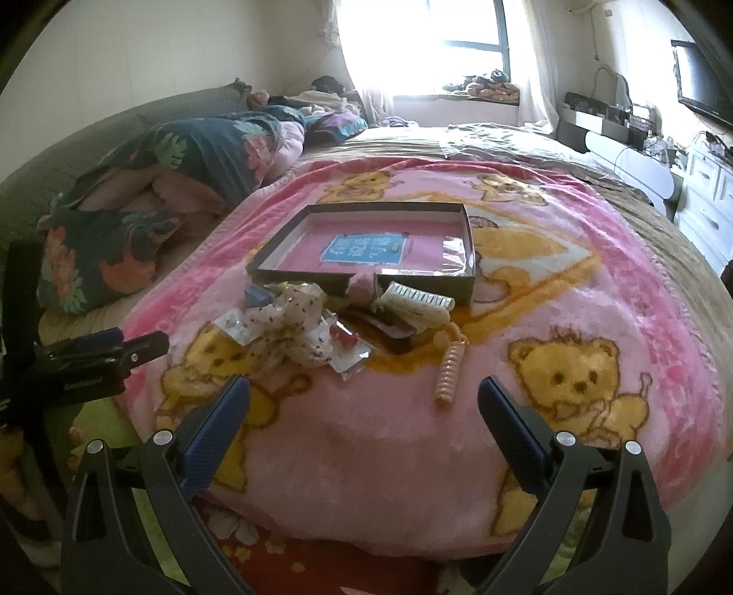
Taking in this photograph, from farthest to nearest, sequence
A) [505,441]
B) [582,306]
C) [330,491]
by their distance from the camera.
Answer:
[582,306] > [330,491] > [505,441]

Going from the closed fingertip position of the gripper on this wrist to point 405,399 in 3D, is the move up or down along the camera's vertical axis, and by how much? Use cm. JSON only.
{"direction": "down", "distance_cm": 4.9}

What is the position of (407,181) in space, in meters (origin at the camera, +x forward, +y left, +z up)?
(0.674, -0.113, 0.306)

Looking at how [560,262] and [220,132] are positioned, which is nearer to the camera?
[560,262]

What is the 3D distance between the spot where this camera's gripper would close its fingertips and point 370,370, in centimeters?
13.3

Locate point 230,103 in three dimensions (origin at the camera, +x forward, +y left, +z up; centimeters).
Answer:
(152.3, 98.0, 145.3)

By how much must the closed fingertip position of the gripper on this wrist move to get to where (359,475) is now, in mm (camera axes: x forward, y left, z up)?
(63, 5, -102)

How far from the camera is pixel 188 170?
1.719 ft

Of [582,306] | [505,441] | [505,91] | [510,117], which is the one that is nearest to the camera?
[505,441]

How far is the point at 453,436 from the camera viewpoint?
0.658 feet

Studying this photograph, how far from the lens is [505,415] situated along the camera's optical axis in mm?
88

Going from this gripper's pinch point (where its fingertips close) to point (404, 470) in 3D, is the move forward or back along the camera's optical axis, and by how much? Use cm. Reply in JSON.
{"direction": "forward", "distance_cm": 6.1}

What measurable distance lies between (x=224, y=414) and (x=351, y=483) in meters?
0.152

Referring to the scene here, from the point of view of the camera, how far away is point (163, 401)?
0.268m

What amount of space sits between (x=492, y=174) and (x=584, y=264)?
0.444 m

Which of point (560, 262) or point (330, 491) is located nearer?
point (330, 491)

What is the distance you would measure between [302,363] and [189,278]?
0.357 metres

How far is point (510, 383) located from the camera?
22.5cm

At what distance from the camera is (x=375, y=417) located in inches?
8.78

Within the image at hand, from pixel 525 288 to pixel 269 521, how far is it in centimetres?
39.7

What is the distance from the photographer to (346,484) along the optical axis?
0.629 feet

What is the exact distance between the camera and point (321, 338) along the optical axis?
0.276 metres

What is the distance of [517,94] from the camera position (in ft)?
6.309

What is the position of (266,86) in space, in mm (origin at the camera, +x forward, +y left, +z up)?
(2026, 942, 2086)

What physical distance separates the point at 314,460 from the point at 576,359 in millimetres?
274

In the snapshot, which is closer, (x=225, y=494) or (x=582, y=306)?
(x=225, y=494)

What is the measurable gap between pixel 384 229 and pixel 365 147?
0.873 meters
